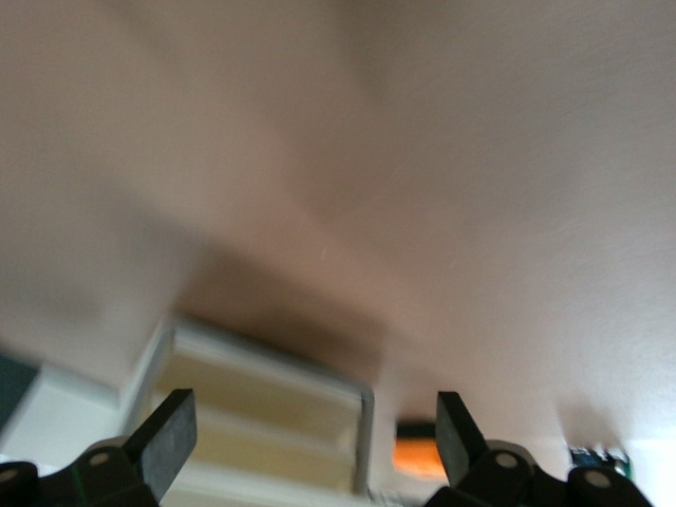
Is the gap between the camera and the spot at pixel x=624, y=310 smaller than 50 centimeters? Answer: Yes.
